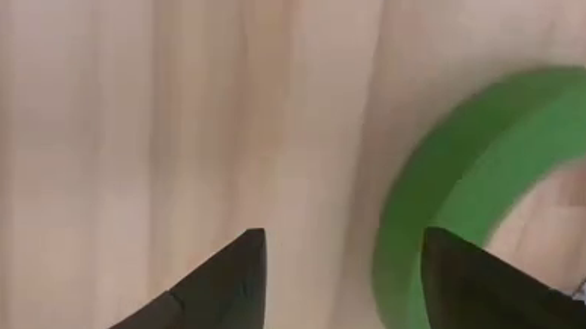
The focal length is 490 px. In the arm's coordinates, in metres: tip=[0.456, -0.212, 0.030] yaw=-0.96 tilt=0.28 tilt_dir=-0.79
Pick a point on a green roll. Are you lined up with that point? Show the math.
Green roll: pixel (548, 230)
Spot straight below the gripper: (305, 193)
Offset right in the picture ≈ 0.092 m
Offset up in the picture ≈ -0.024 m
Picture right, in the arm's axes = (cos(yaw), sin(yaw)) = (cos(-0.96), sin(-0.96)) = (0.574, -0.819)
Picture up, in the arm's axes = (-sin(yaw), cos(yaw)) = (0.819, 0.574)
Move = offset right × picture right + offset up × picture up = 0.092 × (0.574, -0.819) + (-0.024) × (0.819, 0.574) = (0.033, -0.089) m
Goal = tip + move = (0.456, -0.212) + (0.033, -0.089) = (0.489, -0.301) m
Length of the move = √(0.033² + (-0.089)²) = 0.095 m
Lined up (within 0.02 m)? 0.095 ≥ 0.02, so no
